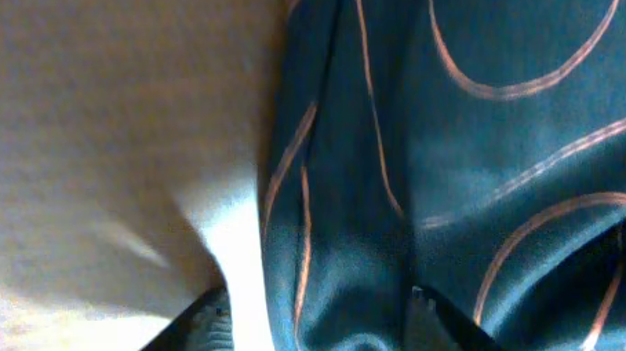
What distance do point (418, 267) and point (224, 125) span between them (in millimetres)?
47

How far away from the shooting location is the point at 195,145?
0.08 m

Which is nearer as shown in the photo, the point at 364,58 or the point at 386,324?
the point at 364,58

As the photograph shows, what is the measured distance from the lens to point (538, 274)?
0.311ft

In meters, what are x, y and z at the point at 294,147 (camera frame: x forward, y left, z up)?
(0.077, 0.003, 0.005)

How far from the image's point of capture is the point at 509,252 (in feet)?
0.30

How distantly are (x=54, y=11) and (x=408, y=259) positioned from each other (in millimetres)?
74

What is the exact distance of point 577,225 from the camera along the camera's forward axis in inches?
3.62

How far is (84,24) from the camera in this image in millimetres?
65

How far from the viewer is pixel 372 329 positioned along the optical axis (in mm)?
93

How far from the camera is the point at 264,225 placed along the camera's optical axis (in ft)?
0.28

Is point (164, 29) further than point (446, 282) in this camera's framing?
No

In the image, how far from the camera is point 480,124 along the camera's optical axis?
0.262ft

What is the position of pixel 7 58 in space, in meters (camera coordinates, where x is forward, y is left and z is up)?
(0.065, 0.045, 0.017)

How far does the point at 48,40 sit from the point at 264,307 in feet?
0.22

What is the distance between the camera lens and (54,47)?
0.216ft

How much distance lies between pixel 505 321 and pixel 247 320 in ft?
0.19

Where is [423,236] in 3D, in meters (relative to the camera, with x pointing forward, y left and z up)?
(0.088, -0.022, -0.012)

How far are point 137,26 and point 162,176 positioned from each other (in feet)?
0.09
